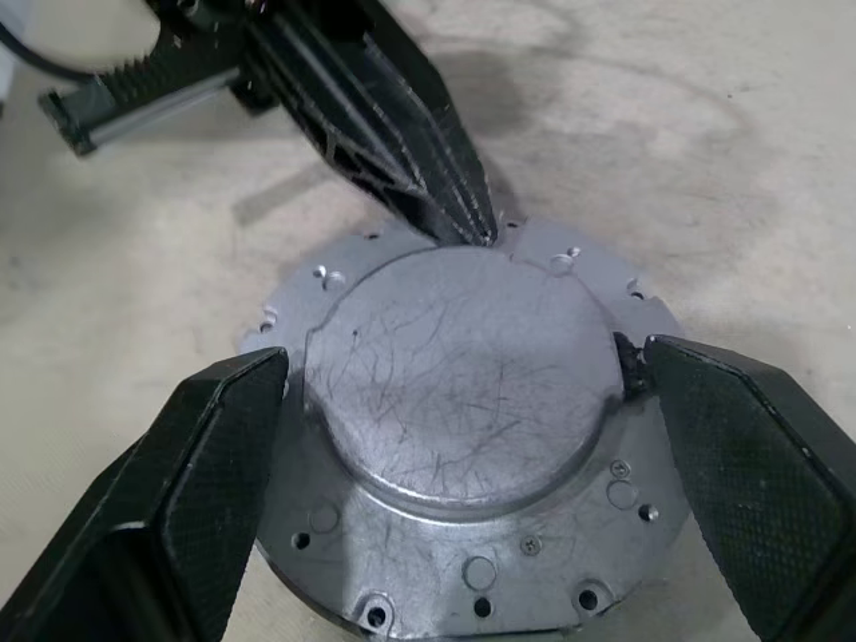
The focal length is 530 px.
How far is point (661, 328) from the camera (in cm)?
11.0
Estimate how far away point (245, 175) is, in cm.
21.1
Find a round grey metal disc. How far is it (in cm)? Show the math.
Position in the image: (464, 373)
Edge pixels: (337, 447), (598, 308)
Size in the image = sqrt((598 - 337)^2 + (447 - 308)^2) = 296 px
Actual size: about 5.7 cm
Distance = focal length * actual size / size in the image = 530 * 5.7 / 296 = 10.2 cm
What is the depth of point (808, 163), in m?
0.196
